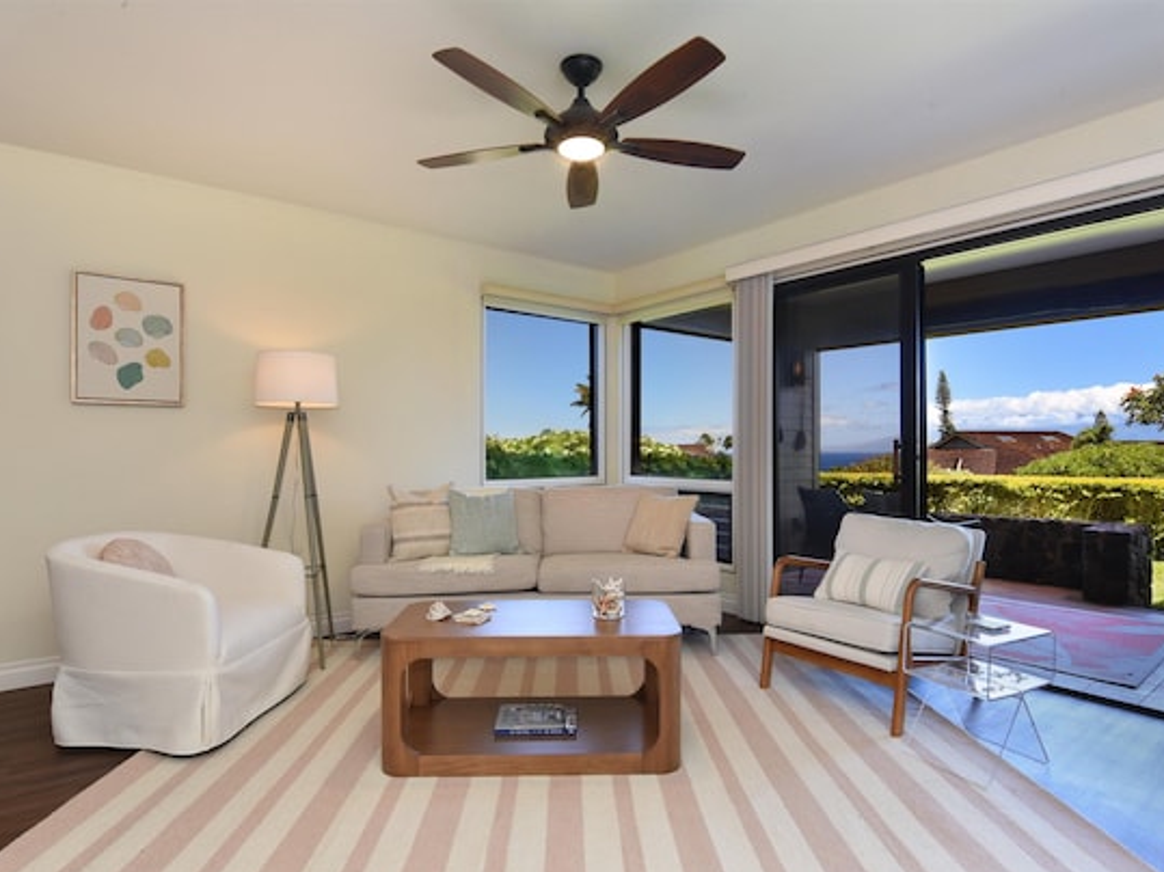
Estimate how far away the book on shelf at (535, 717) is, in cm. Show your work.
Opposite edges: (494, 720), (578, 720)
True size ≈ 32.9 cm
Apparent size = 578 − 494 = 84 px
Focal length ≈ 640 px
Distance = focal length × true size / apparent size = 640 × 32.9 / 84 = 250.7 cm
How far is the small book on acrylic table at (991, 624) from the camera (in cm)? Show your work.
Opposite edges: (970, 623), (1011, 629)
True size ≈ 17.2 cm
Apparent size = √((1011 − 970)² + (629 − 623)²) = 41 px
Distance = focal length × true size / apparent size = 640 × 17.2 / 41 = 268.5 cm
